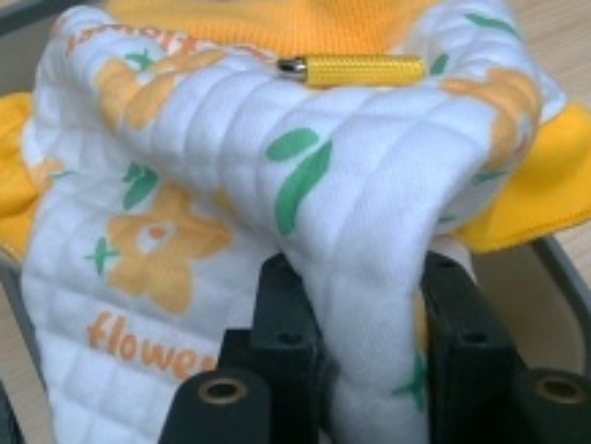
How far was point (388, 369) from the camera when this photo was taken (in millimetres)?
80

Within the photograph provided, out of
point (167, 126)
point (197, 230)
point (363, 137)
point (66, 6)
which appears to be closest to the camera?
point (363, 137)

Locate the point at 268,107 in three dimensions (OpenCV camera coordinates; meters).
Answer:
(-0.004, -0.018, 0.097)

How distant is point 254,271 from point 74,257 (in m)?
0.050

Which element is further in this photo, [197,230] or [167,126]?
[197,230]

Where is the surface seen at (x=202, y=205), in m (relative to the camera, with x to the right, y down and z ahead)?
(-0.020, -0.003, 0.127)

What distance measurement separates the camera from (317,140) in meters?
0.089

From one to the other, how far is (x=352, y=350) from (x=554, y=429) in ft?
0.092

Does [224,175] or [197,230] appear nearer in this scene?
[224,175]

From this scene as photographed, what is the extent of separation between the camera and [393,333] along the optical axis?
79 mm

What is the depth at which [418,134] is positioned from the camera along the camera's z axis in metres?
0.084

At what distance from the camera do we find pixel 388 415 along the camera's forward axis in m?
0.080

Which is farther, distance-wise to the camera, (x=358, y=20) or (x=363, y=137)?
(x=358, y=20)

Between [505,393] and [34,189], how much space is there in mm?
138

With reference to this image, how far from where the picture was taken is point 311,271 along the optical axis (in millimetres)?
87

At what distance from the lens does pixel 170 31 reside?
15.1cm

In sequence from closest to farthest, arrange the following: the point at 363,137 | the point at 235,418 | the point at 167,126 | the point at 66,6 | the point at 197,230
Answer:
the point at 235,418 → the point at 363,137 → the point at 167,126 → the point at 197,230 → the point at 66,6

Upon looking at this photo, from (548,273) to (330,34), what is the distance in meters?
0.139

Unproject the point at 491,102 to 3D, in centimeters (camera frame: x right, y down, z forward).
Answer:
(2.9, -1.7, 8.8)

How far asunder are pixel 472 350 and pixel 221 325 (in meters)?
0.061

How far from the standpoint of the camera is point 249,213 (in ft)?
0.327

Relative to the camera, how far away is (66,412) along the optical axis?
14.0cm

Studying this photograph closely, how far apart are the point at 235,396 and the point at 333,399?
0.020 meters
